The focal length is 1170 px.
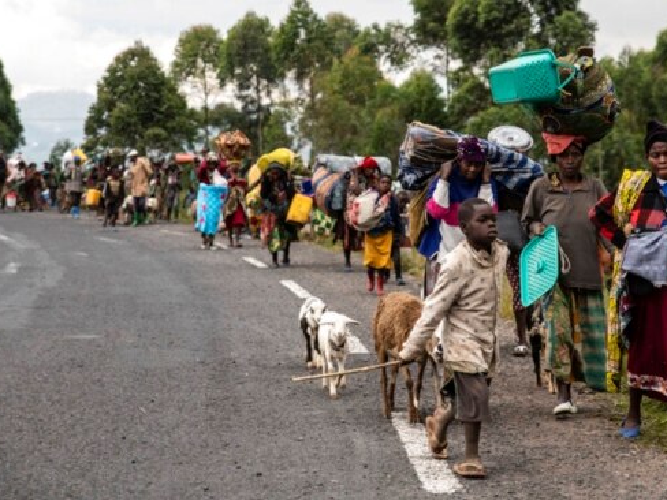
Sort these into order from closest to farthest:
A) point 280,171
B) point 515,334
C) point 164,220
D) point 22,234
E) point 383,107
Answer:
point 515,334, point 280,171, point 22,234, point 164,220, point 383,107

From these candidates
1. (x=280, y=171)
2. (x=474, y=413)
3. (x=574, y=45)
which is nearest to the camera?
(x=474, y=413)

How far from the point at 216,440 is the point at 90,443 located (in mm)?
757

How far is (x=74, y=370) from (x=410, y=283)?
768 centimetres

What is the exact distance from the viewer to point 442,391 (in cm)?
674

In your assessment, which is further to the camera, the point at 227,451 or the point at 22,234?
the point at 22,234

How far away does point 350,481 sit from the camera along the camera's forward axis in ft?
20.0

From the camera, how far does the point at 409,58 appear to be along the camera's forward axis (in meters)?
69.2

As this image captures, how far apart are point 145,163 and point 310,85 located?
43581 mm

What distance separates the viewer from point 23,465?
6484 millimetres

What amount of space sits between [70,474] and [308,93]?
225ft

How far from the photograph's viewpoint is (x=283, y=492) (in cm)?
593

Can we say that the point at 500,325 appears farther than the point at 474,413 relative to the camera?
Yes

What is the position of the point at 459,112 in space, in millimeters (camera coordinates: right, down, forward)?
(5244, -5702, 48721)

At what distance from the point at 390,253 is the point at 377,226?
383 mm

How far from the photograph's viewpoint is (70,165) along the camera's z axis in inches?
1648

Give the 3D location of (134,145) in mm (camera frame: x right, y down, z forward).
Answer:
(-10203, -5366, 59708)

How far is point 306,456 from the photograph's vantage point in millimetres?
6663

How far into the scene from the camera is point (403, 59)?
227ft

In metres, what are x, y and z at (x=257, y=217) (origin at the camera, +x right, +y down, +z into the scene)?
(-1.61, -0.68, 24.77)

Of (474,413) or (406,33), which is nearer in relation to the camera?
(474,413)

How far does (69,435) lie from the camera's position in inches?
284

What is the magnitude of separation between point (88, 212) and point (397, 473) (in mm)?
37771
